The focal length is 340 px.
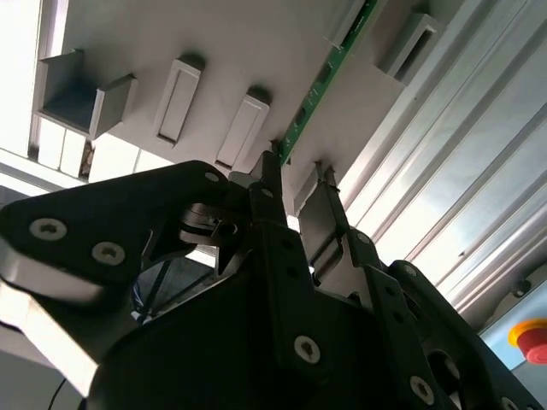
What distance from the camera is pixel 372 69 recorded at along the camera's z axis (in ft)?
0.695

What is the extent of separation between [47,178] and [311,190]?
215mm

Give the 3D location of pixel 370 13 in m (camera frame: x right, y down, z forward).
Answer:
(0.051, -0.098, 0.174)

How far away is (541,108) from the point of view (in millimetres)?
224

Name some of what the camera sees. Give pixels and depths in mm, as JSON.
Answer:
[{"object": "plate", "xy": [257, 51], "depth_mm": 209}]

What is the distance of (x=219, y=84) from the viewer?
220 millimetres

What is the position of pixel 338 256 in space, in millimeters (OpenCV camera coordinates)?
(24, 19, 120)

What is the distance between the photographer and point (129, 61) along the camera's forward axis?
216 millimetres

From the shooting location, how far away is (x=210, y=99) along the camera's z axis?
8.88 inches

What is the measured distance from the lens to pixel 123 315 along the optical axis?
7.0 centimetres

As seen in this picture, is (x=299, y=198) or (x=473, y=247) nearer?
(x=299, y=198)

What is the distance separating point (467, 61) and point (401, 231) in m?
0.136

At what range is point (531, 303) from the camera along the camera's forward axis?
27.0 centimetres

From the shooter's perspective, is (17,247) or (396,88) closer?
(17,247)

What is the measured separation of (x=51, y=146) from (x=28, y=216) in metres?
0.230

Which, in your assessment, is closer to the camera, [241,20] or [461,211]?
[241,20]

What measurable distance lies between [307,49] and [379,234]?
6.32 inches

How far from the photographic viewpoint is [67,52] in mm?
215
